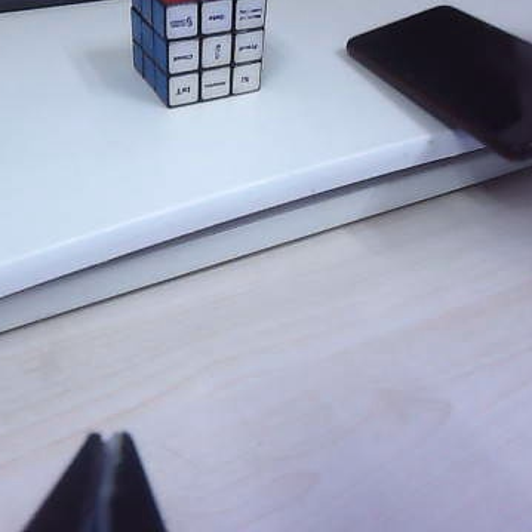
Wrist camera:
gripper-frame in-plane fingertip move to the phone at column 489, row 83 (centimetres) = right 16.9; down 4.8
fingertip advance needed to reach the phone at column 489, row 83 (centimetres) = 26.9
